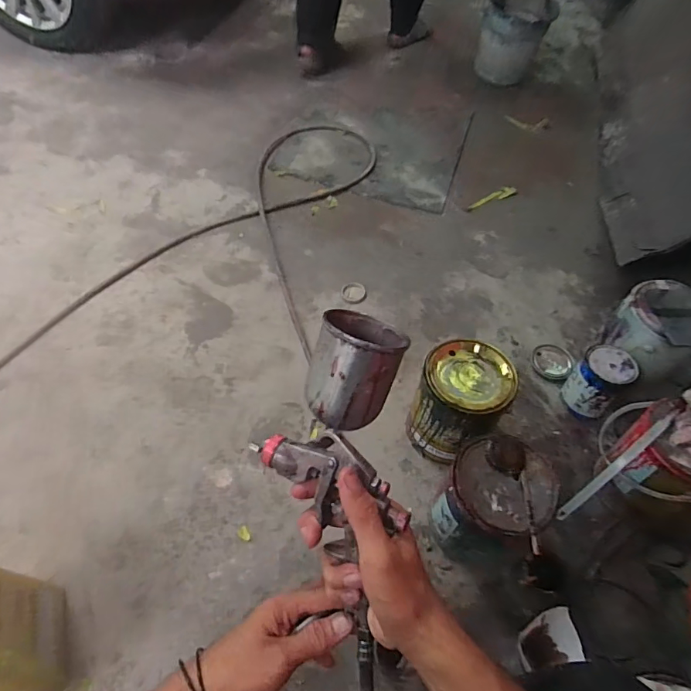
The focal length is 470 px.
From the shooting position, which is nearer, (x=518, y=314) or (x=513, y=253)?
(x=518, y=314)

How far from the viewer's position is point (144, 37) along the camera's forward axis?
192.7cm

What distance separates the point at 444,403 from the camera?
2.650 feet

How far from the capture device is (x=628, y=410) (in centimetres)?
92.4

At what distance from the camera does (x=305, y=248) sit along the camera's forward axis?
129.4cm

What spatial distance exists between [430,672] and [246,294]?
97.0 cm

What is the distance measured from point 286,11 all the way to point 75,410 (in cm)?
214.6

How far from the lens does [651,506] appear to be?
822 millimetres

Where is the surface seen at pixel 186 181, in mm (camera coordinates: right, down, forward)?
(-480, -493, 1439)

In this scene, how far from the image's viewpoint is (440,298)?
1204 millimetres

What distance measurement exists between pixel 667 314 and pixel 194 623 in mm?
1062

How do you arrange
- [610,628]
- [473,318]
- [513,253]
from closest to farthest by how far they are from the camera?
1. [610,628]
2. [473,318]
3. [513,253]

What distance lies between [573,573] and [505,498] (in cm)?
30.1

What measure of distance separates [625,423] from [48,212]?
1530mm

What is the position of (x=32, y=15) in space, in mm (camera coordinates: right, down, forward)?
(-1157, -1212, 1777)

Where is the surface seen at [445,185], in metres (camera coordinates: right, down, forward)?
(0.316, -0.502, 1.523)

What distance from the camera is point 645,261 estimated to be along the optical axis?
1209 millimetres

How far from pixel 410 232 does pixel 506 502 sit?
34.77 inches

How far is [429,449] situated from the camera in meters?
0.920

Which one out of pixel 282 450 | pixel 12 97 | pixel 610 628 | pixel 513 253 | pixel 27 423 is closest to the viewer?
pixel 282 450

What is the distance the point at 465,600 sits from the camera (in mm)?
804

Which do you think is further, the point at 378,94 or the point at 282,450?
the point at 378,94

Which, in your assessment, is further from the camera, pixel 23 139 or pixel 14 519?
pixel 23 139
